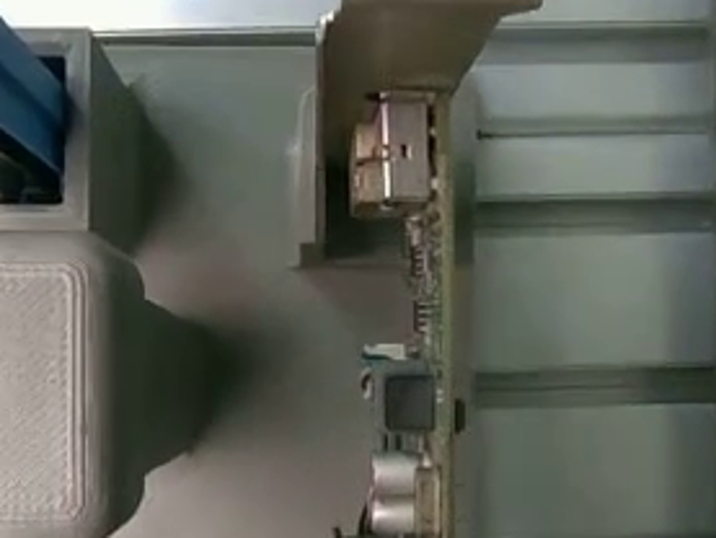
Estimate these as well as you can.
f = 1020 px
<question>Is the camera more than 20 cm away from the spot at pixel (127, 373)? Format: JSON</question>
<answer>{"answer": false}</answer>
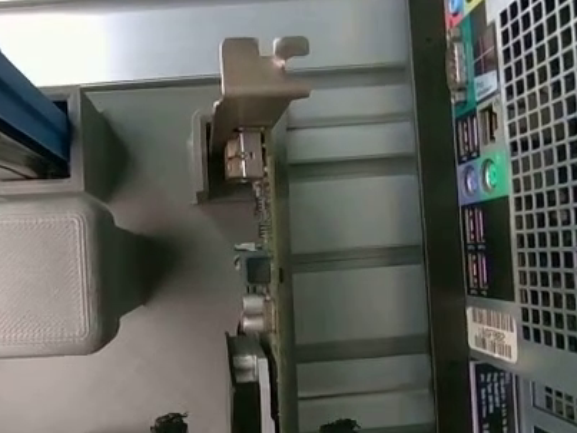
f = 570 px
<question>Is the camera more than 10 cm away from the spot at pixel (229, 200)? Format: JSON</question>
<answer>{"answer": true}</answer>
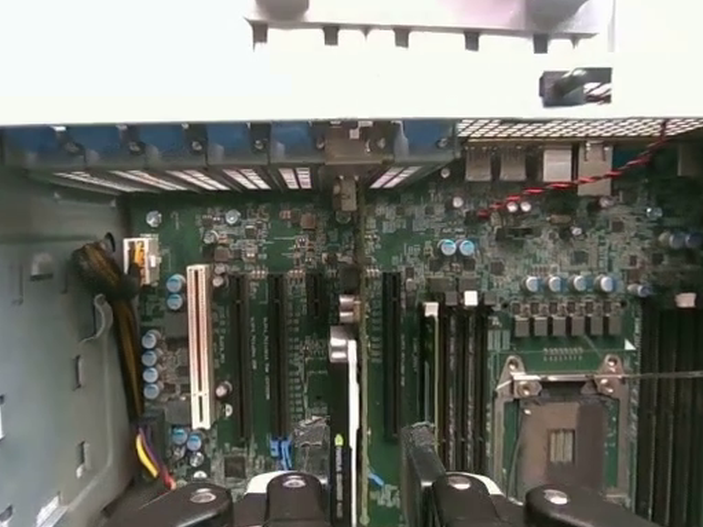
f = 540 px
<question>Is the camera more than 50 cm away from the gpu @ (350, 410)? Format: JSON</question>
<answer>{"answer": false}</answer>
